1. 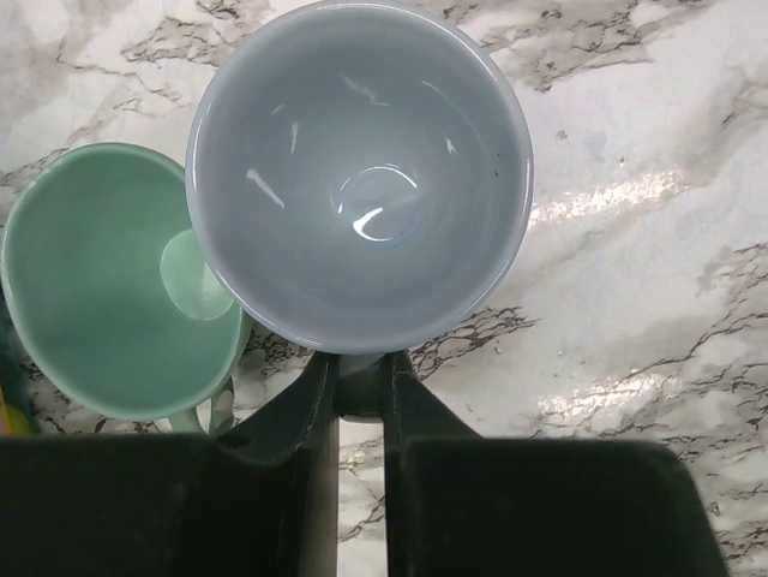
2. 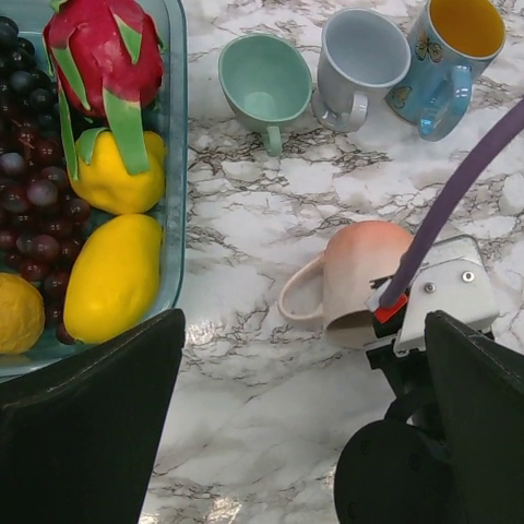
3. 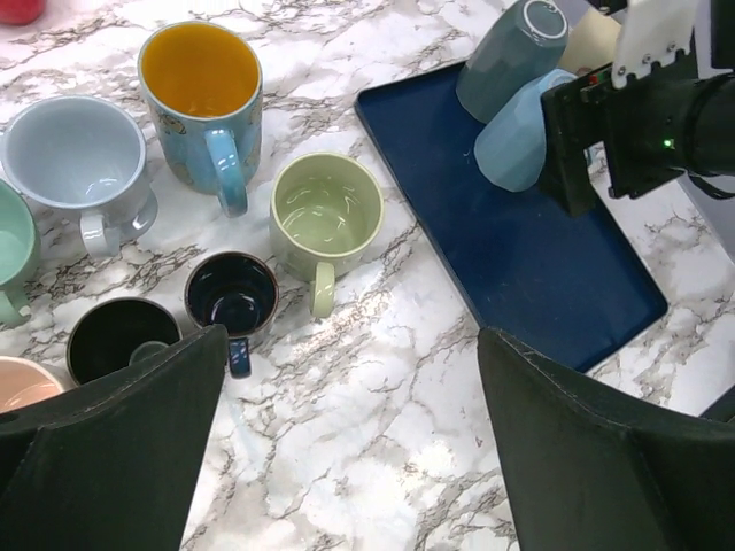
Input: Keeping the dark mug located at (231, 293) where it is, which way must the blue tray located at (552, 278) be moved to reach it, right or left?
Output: left
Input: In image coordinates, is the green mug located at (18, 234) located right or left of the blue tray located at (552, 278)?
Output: left
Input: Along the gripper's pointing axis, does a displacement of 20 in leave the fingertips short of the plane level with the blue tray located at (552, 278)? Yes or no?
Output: No
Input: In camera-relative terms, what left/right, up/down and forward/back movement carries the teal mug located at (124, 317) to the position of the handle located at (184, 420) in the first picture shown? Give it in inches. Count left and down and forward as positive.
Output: (-1.5, 1.4, -1.1)
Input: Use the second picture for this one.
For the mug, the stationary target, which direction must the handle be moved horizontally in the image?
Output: left
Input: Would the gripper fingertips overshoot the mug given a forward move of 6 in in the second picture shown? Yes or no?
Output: No
